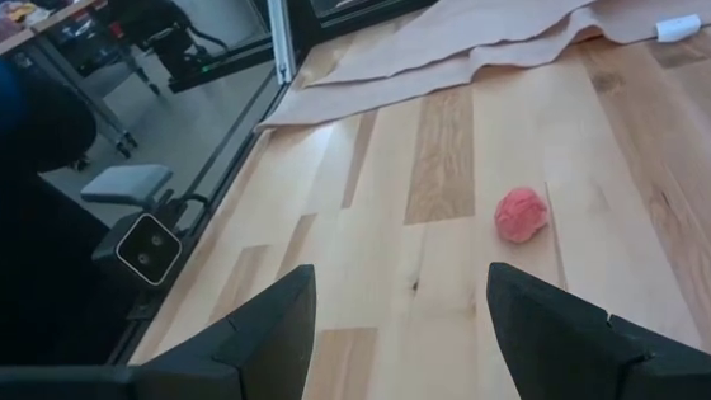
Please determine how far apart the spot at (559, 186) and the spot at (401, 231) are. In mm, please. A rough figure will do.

99 millimetres

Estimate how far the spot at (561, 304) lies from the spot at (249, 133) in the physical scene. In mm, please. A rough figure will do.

435 millimetres

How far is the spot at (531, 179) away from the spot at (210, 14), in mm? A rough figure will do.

3903 millimetres

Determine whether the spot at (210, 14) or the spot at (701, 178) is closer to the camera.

The spot at (701, 178)

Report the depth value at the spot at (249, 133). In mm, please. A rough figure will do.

471 millimetres

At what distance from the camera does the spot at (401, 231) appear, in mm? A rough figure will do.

266 millimetres

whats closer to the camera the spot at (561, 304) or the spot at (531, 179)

The spot at (561, 304)

